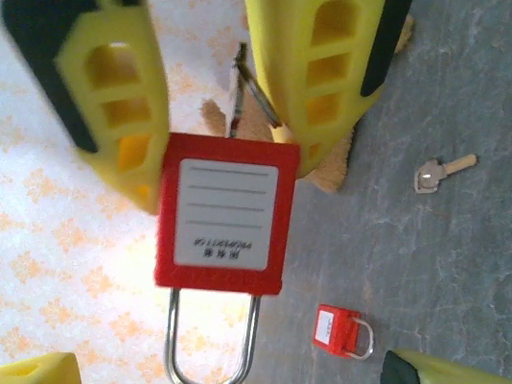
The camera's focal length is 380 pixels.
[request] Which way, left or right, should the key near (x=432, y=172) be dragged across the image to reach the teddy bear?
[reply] left
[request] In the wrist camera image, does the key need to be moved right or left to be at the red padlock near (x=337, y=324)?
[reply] left
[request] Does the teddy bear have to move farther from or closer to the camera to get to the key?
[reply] closer
